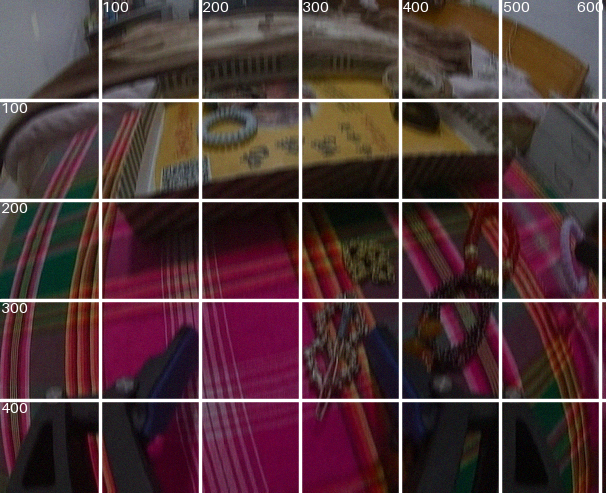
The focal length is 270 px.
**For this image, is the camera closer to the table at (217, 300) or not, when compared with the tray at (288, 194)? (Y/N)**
Y

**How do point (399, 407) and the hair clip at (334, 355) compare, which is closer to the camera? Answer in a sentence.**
Looking at point (399, 407) and the hair clip at (334, 355), the camera sits closer to point (399, 407).

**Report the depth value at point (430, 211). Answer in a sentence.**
Point (430, 211) lies at roughly 6.9in from the camera.

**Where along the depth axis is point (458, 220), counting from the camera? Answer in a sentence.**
Measured from the camera, point (458, 220) is 6.8in away.

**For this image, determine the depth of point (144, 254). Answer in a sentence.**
In camera coordinates, point (144, 254) has a depth of 5.6in.

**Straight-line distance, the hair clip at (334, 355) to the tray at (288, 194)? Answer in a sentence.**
The straight-line distance between the hair clip at (334, 355) and the tray at (288, 194) is 3.6in.

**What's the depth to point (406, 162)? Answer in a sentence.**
Along the camera's viewing axis, point (406, 162) is 6.2in out.

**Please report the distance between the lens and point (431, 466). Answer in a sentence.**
As far as I can tell, point (431, 466) is 1.6in from the camera.

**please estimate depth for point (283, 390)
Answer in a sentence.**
The distance from the camera to point (283, 390) comes out to 4.2in.

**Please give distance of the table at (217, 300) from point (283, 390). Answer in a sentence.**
distance from the table at (217, 300) to point (283, 390) is roughly 2.2in

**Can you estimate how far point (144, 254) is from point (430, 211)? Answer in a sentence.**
As the crow flies, point (430, 211) to point (144, 254) is 7.5in.

